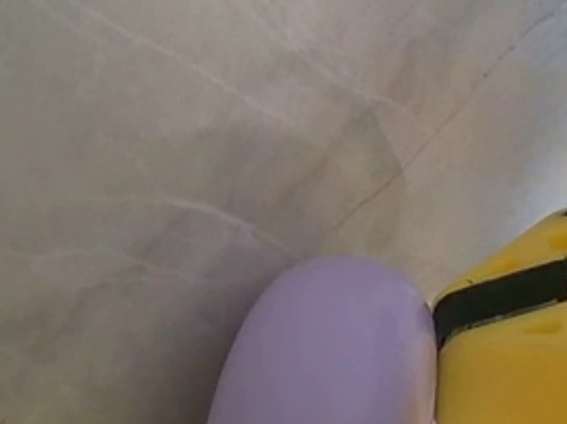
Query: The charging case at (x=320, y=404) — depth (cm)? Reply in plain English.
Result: Estimated at 8.5 cm.
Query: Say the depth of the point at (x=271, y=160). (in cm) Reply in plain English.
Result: Looks like 10.2 cm.
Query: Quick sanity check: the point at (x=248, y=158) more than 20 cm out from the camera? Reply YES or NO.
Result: NO
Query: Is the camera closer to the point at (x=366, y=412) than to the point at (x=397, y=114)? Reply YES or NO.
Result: YES
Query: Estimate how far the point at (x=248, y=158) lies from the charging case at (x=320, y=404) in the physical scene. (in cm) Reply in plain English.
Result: They're about 3.0 cm apart.
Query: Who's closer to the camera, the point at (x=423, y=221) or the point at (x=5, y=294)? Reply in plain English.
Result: The point at (x=5, y=294) is closer.
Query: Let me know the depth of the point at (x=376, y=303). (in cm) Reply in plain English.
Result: About 9.4 cm.
